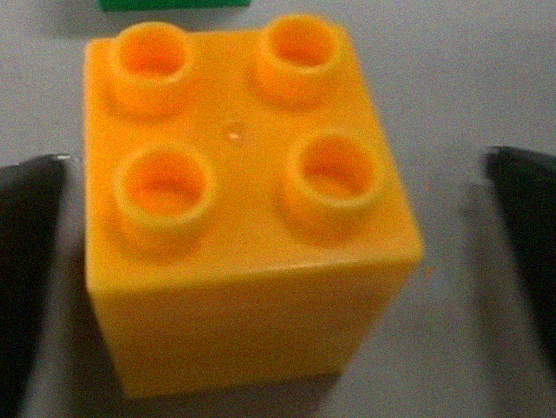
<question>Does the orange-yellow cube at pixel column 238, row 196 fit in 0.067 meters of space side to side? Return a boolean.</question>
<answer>True</answer>
